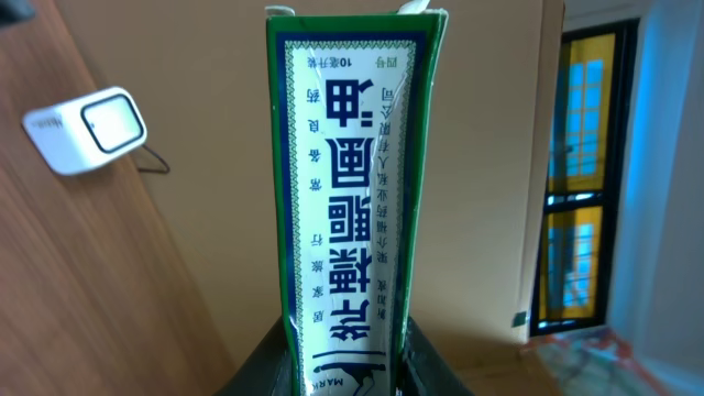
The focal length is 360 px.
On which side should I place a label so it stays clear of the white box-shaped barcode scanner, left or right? right
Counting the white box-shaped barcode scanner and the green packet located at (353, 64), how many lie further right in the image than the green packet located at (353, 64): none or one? none
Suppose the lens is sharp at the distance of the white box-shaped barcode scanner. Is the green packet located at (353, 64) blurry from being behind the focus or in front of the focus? in front of the focus
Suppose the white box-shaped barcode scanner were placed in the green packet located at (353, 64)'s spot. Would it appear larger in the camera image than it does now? yes
